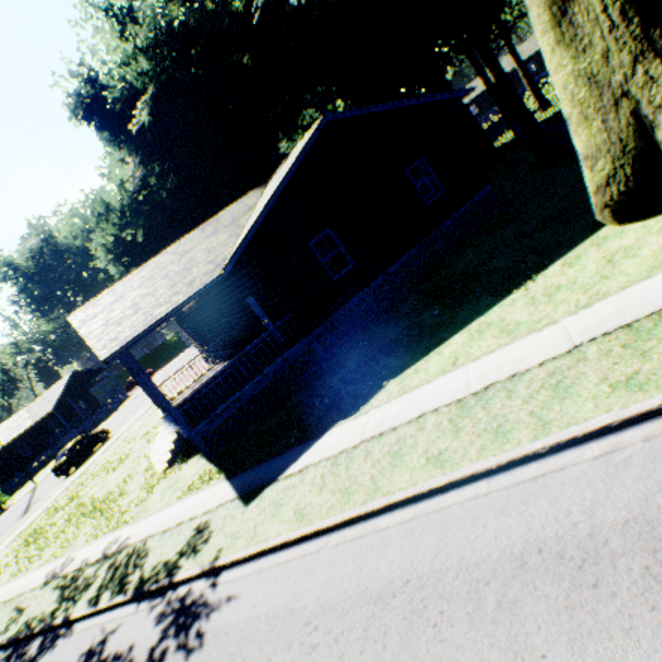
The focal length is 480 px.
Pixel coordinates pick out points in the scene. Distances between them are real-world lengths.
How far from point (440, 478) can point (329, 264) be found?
72.0 feet

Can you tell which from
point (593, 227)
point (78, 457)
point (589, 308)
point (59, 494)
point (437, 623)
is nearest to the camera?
point (437, 623)

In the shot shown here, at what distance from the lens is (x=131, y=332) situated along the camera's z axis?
13.7 meters

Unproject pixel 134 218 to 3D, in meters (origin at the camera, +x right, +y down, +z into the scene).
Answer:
(-12.39, -7.01, 28.87)

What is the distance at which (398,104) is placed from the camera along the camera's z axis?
18043 millimetres

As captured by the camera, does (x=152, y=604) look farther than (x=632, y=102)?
No

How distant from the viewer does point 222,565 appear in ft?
28.0

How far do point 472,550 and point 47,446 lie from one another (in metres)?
59.5

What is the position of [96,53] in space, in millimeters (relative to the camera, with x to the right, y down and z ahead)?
(-13204, -15540, 25792)

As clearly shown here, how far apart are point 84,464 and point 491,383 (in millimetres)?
29992

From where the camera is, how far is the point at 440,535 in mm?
6255

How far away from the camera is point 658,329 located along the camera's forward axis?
23.7 feet

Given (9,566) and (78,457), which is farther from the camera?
(78,457)

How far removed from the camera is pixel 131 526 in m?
13.5

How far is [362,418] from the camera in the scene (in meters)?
10.5

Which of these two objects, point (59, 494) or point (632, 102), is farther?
point (59, 494)

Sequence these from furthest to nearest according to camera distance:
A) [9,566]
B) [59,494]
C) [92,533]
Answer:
[59,494] > [9,566] > [92,533]

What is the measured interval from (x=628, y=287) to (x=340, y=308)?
947 cm

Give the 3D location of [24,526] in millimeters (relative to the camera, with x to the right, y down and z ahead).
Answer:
(-16783, 10698, 24234)

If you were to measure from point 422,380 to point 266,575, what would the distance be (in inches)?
200

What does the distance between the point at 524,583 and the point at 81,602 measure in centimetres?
1051

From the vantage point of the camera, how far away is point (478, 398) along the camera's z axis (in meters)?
8.39

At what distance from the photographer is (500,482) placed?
649 cm
